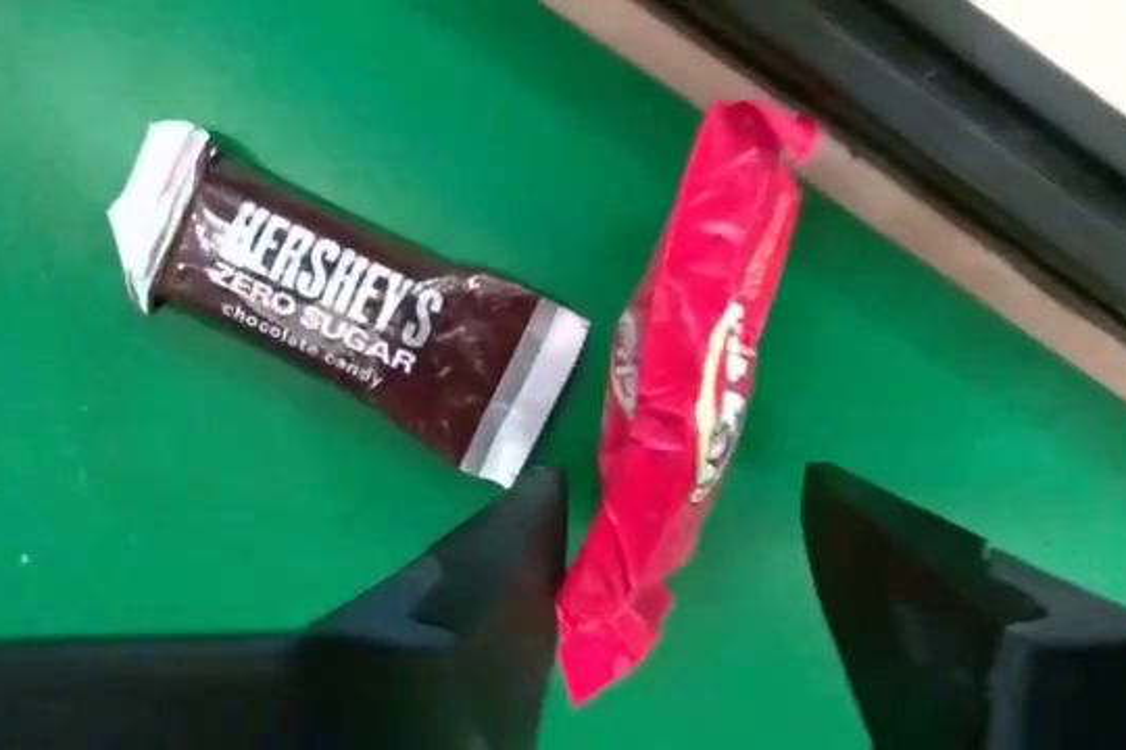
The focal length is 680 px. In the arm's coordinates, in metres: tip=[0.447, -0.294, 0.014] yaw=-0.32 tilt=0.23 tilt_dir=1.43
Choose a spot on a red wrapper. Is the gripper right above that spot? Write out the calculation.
Red wrapper: at (693, 321)
Where the gripper would land: (698, 490)
Error right in the picture ≈ -0.002 m
Error up in the picture ≈ 0.029 m
Picture right, in the arm's axes = (cos(yaw), sin(yaw)) = (cos(-0.32), sin(-0.32)) = (0.949, -0.315)
Picture up, in the arm's axes = (-sin(yaw), cos(yaw)) = (0.315, 0.949)
Move = error right × picture right + error up × picture up = -0.002 × (0.949, -0.315) + 0.029 × (0.315, 0.949) = (0.007, 0.028) m
Goal = tip + move = (0.447, -0.294) + (0.007, 0.028) = (0.454, -0.266) m
Distance to move = √(0.007² + 0.028²) = 0.029 m
Lined up (within 0.02 m)? 0.029 ≥ 0.02, so no
